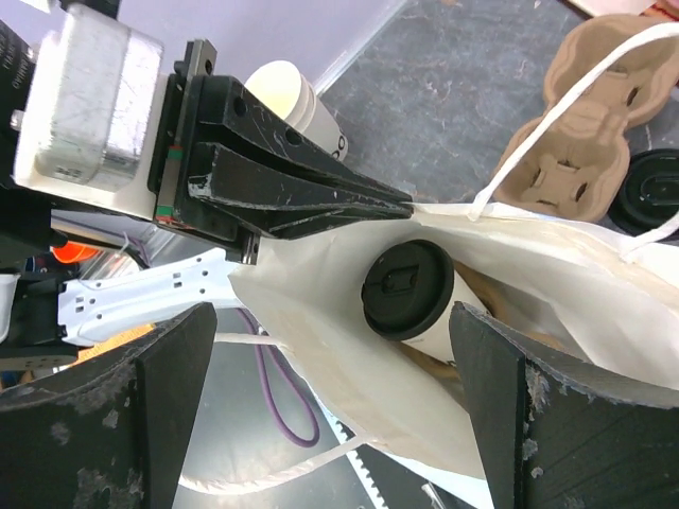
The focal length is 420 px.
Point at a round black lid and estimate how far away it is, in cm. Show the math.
Pixel: (406, 292)
Edge pixels: (378, 332), (436, 245)
Size in pixels = sqrt((436 - 378)^2 + (332 - 245)^2) = 105 px
Actual size ≈ 8.5 cm
Distance = focal length * actual size / size in pixels = 420 * 8.5 / 105 = 34.0 cm
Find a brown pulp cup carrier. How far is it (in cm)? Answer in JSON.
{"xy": [569, 177], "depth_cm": 41.6}
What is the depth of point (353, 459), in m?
0.472
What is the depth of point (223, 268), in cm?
41.7
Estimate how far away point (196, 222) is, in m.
0.171
